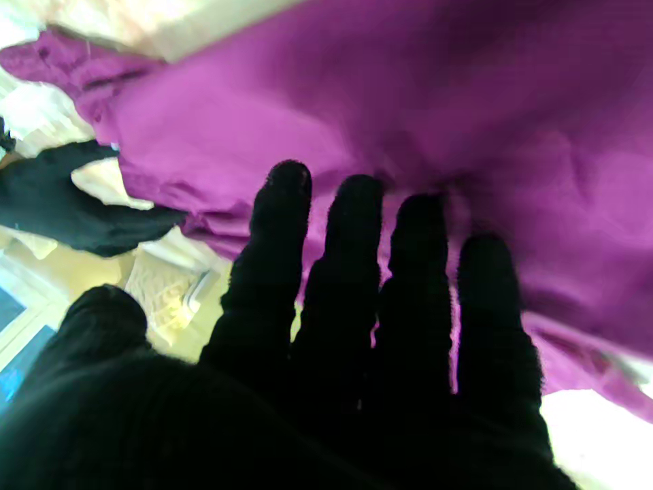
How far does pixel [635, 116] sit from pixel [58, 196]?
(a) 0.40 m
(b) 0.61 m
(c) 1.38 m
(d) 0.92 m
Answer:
a
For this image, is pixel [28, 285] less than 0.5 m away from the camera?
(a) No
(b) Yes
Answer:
a
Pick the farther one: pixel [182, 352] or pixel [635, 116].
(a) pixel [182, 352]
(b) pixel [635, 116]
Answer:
a
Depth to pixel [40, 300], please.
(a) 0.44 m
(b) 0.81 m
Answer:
b
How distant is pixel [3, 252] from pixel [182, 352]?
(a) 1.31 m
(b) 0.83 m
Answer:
b
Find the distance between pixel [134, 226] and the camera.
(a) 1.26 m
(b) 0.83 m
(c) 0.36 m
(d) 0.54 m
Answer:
c
